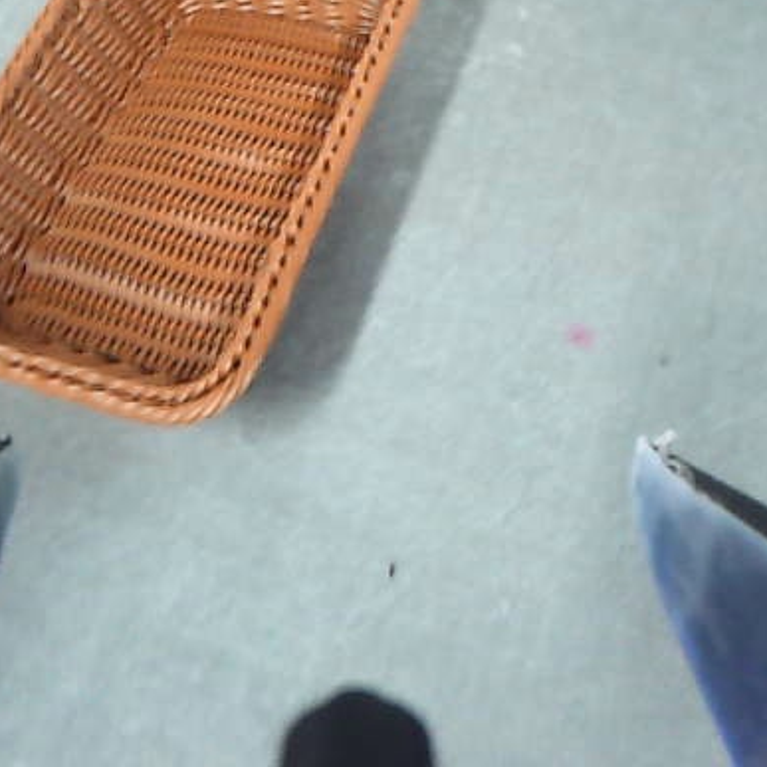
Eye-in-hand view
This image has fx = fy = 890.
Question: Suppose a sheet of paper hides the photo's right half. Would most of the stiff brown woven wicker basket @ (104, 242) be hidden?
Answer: no

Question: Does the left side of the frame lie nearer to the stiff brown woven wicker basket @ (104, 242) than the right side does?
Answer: yes

